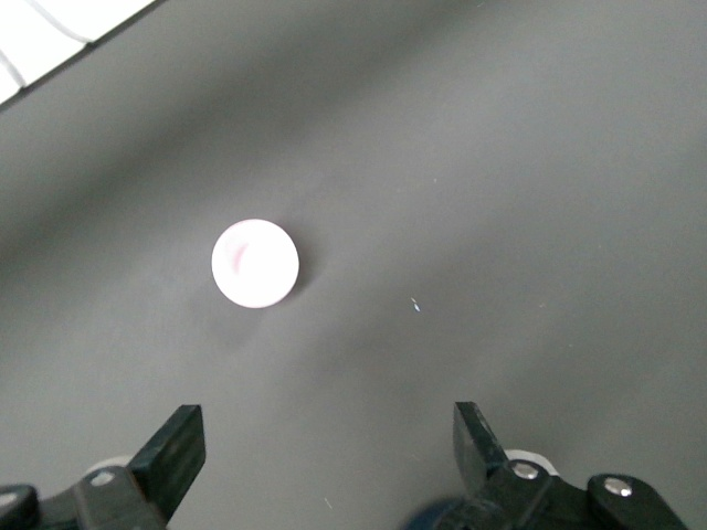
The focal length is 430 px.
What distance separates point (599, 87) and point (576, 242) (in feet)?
0.670

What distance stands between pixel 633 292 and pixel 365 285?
1.167 ft

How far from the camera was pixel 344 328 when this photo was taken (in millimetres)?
480

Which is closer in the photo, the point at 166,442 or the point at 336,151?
the point at 166,442

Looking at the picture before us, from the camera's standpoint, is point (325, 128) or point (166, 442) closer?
point (166, 442)

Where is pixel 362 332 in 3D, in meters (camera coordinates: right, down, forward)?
(0.006, 0.071, 0.484)

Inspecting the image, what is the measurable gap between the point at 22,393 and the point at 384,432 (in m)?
0.373

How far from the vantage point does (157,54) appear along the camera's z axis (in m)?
0.446

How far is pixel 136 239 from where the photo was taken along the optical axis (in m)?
0.441

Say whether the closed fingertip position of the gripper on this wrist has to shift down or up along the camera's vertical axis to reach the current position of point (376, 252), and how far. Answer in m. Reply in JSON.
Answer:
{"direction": "up", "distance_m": 0.082}

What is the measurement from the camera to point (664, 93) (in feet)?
1.857

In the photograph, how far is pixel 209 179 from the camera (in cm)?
45.6

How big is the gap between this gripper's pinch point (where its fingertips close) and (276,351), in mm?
313

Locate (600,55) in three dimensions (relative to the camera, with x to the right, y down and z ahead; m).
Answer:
(0.315, -0.277, 0.549)

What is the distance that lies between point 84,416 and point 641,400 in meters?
0.655

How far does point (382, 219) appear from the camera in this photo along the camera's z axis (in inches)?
19.32

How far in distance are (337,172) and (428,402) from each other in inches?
11.18

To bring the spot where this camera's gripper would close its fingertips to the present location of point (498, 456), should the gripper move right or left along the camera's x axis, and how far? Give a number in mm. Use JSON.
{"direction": "right", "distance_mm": 49}

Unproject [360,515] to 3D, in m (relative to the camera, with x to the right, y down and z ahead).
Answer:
(0.004, 0.277, 0.480)

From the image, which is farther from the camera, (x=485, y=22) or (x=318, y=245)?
(x=485, y=22)

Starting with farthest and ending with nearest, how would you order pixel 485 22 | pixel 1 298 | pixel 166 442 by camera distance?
1. pixel 485 22
2. pixel 1 298
3. pixel 166 442

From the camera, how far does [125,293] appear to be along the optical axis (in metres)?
0.438

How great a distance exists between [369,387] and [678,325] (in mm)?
424

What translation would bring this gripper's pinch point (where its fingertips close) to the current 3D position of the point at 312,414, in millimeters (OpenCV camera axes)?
(-39, 98, 308)

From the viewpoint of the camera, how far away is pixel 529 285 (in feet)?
1.718

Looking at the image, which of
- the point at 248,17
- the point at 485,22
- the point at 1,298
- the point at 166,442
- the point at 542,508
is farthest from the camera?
the point at 485,22

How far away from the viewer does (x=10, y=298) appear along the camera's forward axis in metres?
0.418
